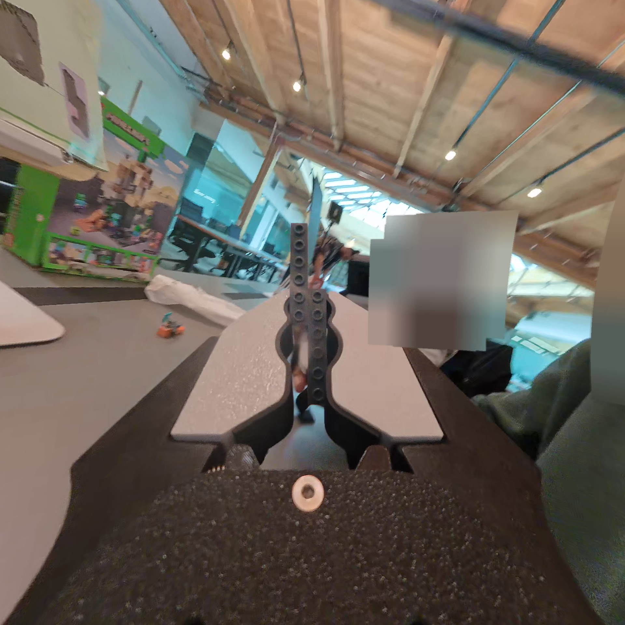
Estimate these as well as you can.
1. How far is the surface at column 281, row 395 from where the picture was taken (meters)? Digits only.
0.073
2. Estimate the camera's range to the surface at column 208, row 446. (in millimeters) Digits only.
60
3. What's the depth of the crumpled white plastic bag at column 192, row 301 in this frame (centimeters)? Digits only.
49.2
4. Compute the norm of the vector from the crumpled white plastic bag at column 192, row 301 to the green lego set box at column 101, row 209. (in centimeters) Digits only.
19.9
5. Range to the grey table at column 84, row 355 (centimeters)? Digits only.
26.8
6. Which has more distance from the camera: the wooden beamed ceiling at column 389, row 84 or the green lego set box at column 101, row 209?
wooden beamed ceiling
